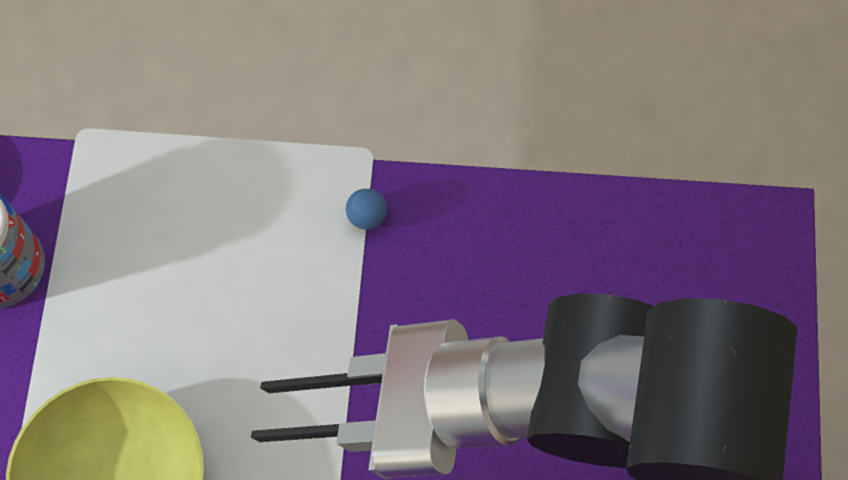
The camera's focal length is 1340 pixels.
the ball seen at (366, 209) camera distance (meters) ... 1.27
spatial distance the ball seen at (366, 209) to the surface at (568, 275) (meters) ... 0.20
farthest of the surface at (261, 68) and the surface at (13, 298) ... surface at (261, 68)
